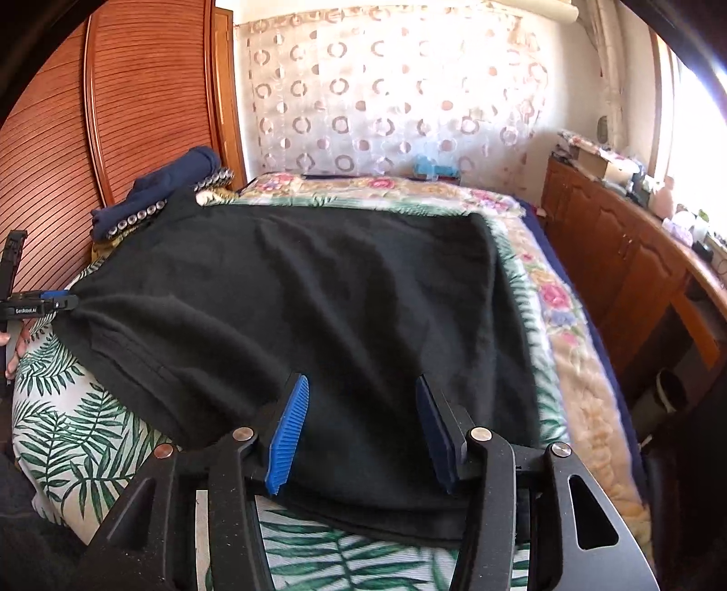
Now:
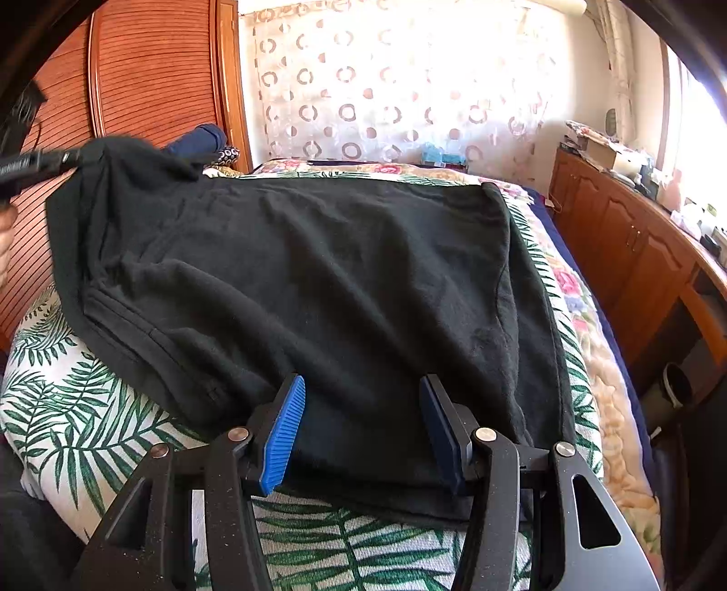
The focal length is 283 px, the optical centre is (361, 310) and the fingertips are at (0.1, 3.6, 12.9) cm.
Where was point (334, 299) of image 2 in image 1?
[327, 340]
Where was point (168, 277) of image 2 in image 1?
[169, 316]
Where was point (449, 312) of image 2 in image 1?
[431, 354]
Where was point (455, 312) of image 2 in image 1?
[436, 354]
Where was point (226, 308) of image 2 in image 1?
[223, 348]
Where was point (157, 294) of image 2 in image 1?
[160, 331]
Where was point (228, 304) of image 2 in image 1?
[225, 344]
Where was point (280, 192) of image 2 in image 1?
[273, 222]
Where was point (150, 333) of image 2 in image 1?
[157, 370]
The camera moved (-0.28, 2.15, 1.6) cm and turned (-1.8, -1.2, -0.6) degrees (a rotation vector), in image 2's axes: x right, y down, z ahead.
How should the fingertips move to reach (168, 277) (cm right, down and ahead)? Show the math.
Match in image 1: (169, 316)
Lens distortion: too large to triangulate
Estimated depth ≈ 17.1 cm
Right of the camera ≈ -14.2 cm
Down from the camera ≈ -2.4 cm
From the fingertips = (right, down, depth) - fingertips = (-14.2, -2.4, 17.1) - (0.1, 3.6, 12.9) = (-14.3, -6.0, 4.2) cm
Between the fingers? no
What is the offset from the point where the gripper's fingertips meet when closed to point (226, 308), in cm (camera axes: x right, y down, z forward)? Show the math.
Match in image 1: (223, 348)
Lens distortion: too large to triangulate
Estimated depth ≈ 14.9 cm
Right of the camera ≈ -7.8 cm
Down from the camera ≈ -0.1 cm
From the fingertips = (right, down, depth) - fingertips = (-7.8, -0.1, 14.9) - (0.1, 3.6, 12.9) = (-7.9, -3.7, 2.0) cm
Between the fingers? no
